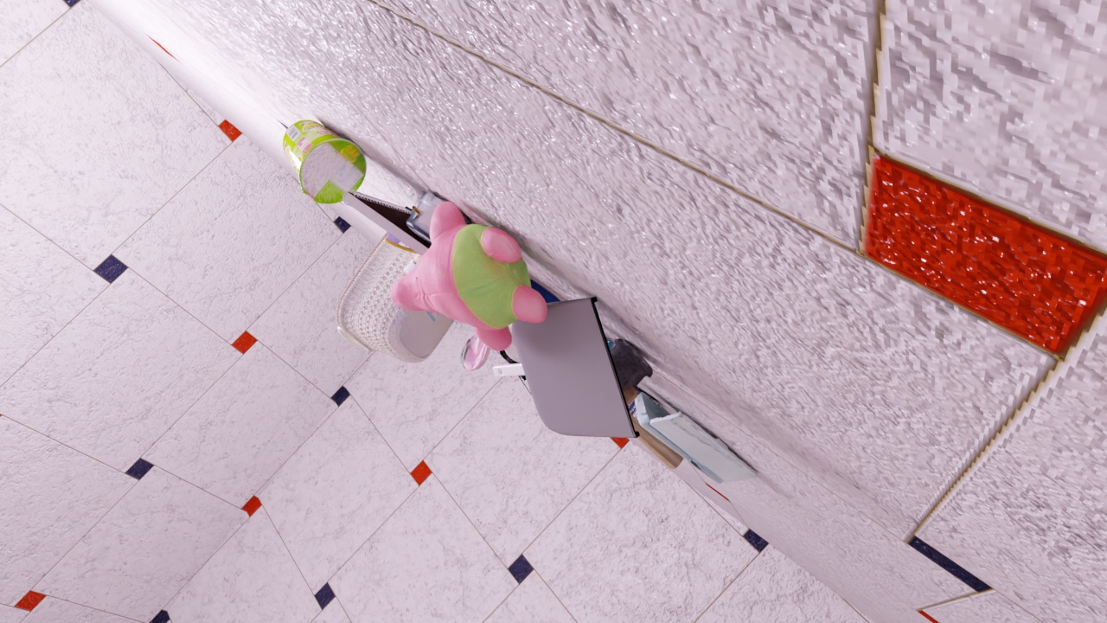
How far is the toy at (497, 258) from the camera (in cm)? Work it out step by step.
Opposite edges: (421, 254), (544, 319)
Physical span ~ 16.5 cm
Span in the image = sqrt((544 - 421)**2 + (319 - 254)**2) = 139 px
Focal length ~ 790 px
Distance = focal length * physical span / span in the image = 790 * 16.5 / 139 = 93.8 cm
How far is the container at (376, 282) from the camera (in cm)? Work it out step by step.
Opposite edges: (353, 277), (443, 337)
Physical span ~ 19.4 cm
Span in the image = sqrt((443 - 353)**2 + (337 - 277)**2) = 108 px
Distance = focal length * physical span / span in the image = 790 * 19.4 / 108 = 141.9 cm
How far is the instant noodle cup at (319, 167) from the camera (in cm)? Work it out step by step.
Opposite edges: (318, 122), (318, 203)
Physical span ~ 11.6 cm
Span in the image = 203 - 122 = 81 px
Distance = focal length * physical span / span in the image = 790 * 11.6 / 81 = 113.1 cm
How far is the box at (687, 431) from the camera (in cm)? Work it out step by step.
Opposite edges: (635, 398), (744, 480)
Physical span ~ 21.3 cm
Span in the image = sqrt((744 - 635)**2 + (480 - 398)**2) = 136 px
Distance = focal length * physical span / span in the image = 790 * 21.3 / 136 = 123.7 cm
